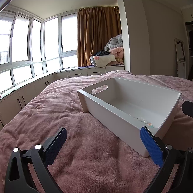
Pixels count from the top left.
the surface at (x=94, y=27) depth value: 67.6 inches.
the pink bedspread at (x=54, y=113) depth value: 14.0 inches.
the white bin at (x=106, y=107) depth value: 7.3 inches.
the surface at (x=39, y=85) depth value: 48.9 inches.
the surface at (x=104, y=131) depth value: 9.7 inches.
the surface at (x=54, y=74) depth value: 68.3 inches.
